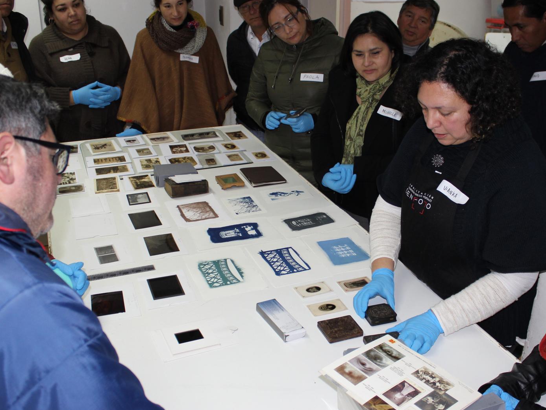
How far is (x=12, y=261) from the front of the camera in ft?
3.05

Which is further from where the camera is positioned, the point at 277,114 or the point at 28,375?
the point at 277,114

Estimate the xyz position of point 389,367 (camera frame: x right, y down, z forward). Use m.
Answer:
(0.30, 0.42, 1.38)

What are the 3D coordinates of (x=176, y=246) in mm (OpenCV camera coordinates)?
(-409, 175, 2311)

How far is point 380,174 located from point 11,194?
5.43ft

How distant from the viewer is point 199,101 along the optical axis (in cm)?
410

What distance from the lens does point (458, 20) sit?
5.47m

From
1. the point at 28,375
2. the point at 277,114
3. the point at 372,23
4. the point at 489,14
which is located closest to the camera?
the point at 28,375

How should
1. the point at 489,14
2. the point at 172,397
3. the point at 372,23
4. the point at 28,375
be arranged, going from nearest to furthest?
the point at 28,375, the point at 172,397, the point at 372,23, the point at 489,14

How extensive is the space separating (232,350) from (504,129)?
1.14 meters

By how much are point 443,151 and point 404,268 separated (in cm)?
52

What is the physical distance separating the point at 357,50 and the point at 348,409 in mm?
1859

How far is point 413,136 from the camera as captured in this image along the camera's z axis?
2065 mm

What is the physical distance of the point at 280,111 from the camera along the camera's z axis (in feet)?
11.5

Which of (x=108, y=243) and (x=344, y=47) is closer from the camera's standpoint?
(x=108, y=243)

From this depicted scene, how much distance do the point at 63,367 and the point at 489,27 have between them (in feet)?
18.5

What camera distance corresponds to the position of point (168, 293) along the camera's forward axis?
77.4 inches

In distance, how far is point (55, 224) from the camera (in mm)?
2510

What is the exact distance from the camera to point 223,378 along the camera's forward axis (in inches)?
61.1

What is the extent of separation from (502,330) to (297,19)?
2.14 metres

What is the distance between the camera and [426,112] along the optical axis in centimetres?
184

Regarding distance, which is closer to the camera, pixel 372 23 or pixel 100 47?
pixel 372 23

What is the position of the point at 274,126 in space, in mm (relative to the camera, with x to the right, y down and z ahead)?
(10, -510, 3479)
